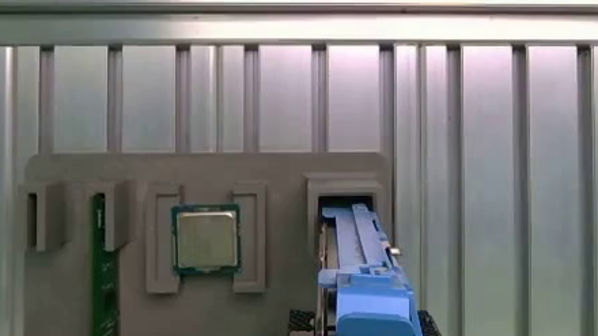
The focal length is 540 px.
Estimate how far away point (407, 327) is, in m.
0.12
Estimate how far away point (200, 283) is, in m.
0.30
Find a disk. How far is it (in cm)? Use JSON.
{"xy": [367, 304], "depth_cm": 13.0}
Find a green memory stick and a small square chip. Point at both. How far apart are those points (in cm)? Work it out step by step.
Green memory stick: pixel (106, 298), depth ≈ 28.7 cm
Small square chip: pixel (207, 240), depth ≈ 28.9 cm
Difference in the image plane ≈ 6.2 cm
Depth difference = 28.9 − 28.7 = 0.2 cm
Straight-line distance = √(difference in the image plane² + depth difference²) = √(6.2² + 0.2²) = 6.2 cm
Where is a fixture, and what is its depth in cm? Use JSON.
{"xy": [272, 176], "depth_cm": 30.3}
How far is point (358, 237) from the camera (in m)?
0.20
